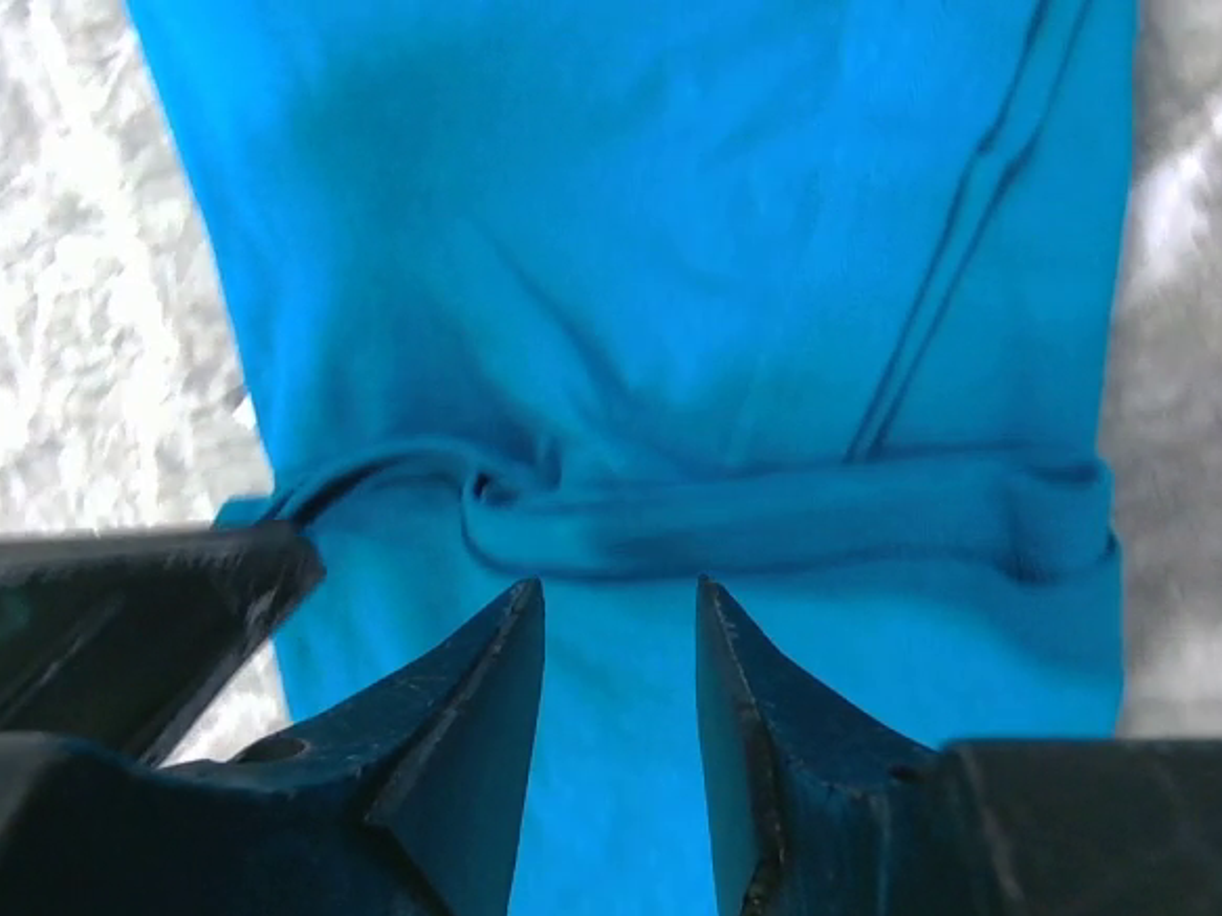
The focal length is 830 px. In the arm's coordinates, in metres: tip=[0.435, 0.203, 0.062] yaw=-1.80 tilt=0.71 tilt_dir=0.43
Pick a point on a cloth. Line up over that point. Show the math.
Cloth: pixel (625, 298)
Spot straight below the gripper: (693, 541)
Gap right in the picture ≈ -0.017 m
Gap up in the picture ≈ 0.050 m
Picture right, in the arm's axes = (cos(yaw), sin(yaw)) = (cos(-1.80), sin(-1.80)) = (-0.227, -0.974)
Picture up, in the arm's axes = (-sin(yaw), cos(yaw)) = (0.974, -0.227)
Move = gap right × picture right + gap up × picture up = -0.017 × (-0.227, -0.974) + 0.050 × (0.974, -0.227) = (0.053, 0.005) m
Goal = tip + move = (0.435, 0.203) + (0.053, 0.005) = (0.488, 0.208) m
Distance to move = √(0.053² + 0.005²) = 0.053 m
Lined up to begin with (within 0.02 m)? 0.053 ≥ 0.02, so no
